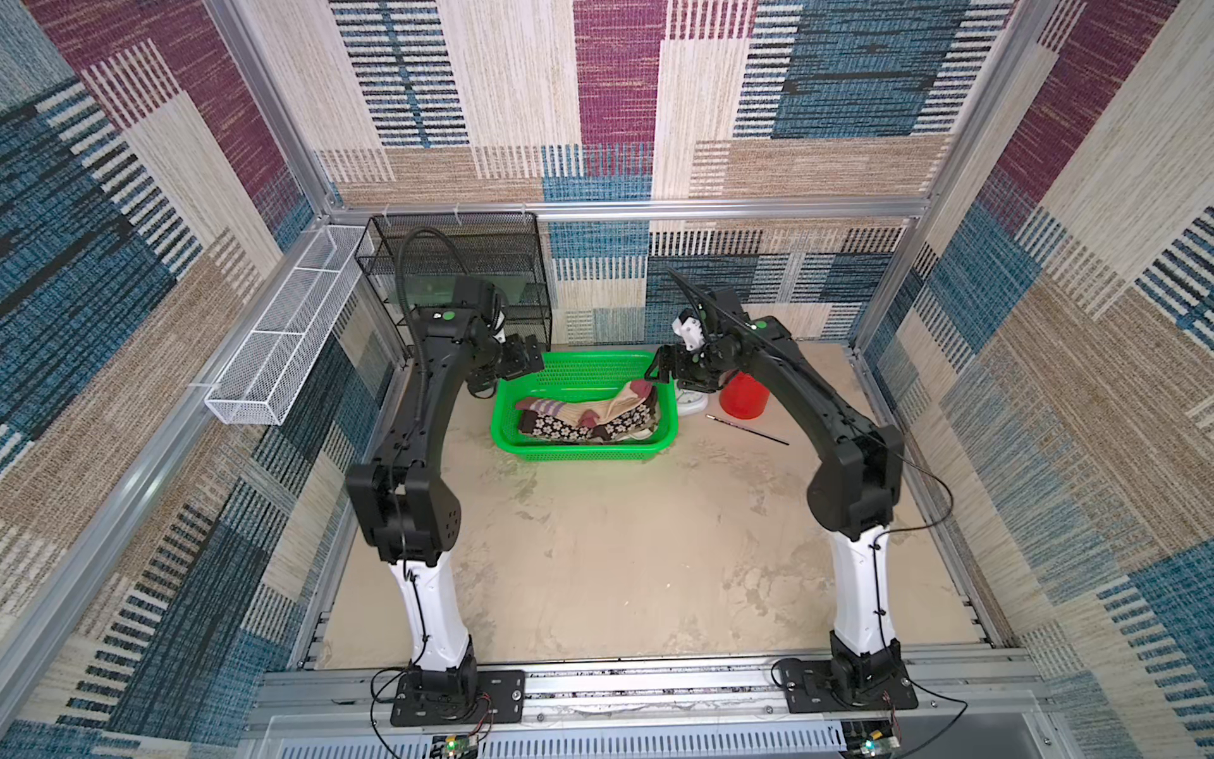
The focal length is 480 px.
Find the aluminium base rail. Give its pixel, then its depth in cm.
(968, 707), 67.1 cm
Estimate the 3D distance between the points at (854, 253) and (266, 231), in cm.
115.0
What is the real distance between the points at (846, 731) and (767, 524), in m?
0.333
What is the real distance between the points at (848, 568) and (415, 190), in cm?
97.2
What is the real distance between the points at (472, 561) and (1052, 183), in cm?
112.4
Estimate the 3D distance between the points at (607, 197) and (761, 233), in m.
0.343
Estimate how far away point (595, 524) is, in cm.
94.2
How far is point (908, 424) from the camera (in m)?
1.087
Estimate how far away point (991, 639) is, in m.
0.841
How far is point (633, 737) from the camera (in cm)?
72.0
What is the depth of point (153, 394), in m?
0.594
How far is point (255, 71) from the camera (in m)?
0.746
